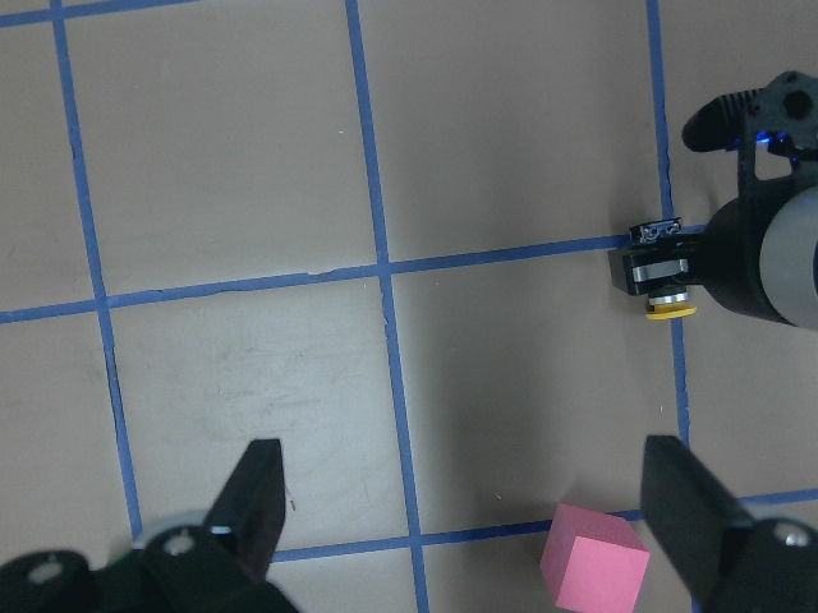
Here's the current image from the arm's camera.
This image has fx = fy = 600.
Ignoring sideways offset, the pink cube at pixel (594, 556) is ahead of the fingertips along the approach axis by 25.9 centimetres.
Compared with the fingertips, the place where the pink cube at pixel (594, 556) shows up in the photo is lower.
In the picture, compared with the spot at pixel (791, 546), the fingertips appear higher.
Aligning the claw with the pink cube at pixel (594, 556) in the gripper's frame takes 11.6 centimetres right and 20.9 centimetres down.
